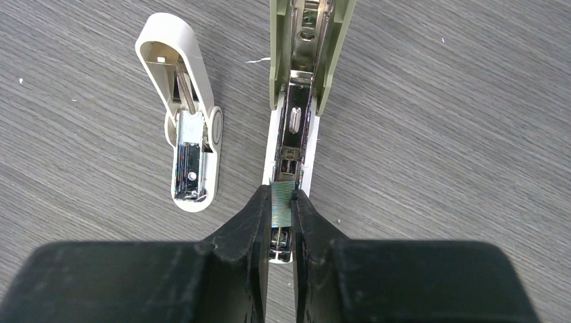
do i go right to grab the stubby white stapler near (167, 48)? Answer yes or no.
No
Forward distance along the tool axis, fingertips to the stubby white stapler near (167, 48), in centimeters?
Around 3.3 cm
